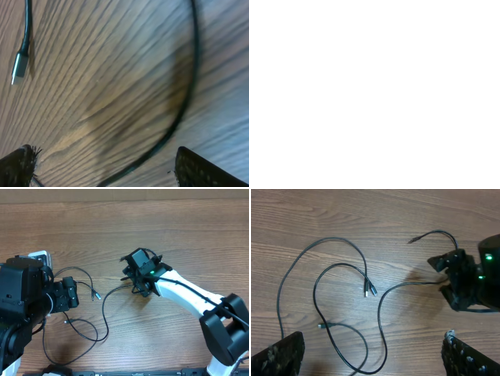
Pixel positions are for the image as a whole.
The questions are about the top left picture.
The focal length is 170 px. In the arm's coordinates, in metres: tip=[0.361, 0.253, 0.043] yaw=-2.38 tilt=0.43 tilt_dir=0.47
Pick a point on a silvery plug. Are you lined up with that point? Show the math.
Silvery plug: pixel (19, 65)
Where the gripper would land: (133, 117)
Error right in the picture ≈ -0.114 m
Error up in the picture ≈ 0.037 m
Picture right, in the arm's axes = (cos(yaw), sin(yaw)) = (cos(-2.38), sin(-2.38)) = (-0.724, -0.690)
Picture up, in the arm's axes = (-sin(yaw), cos(yaw)) = (0.690, -0.724)
Move = error right × picture right + error up × picture up = -0.114 × (-0.724, -0.690) + 0.037 × (0.690, -0.724) = (0.108, 0.052) m
Goal = tip + move = (0.361, 0.253) + (0.108, 0.052) = (0.469, 0.305) m
Length of the move = √(0.108² + 0.052²) = 0.120 m
Lined up (within 0.02 m)? 0.120 ≥ 0.02, so no
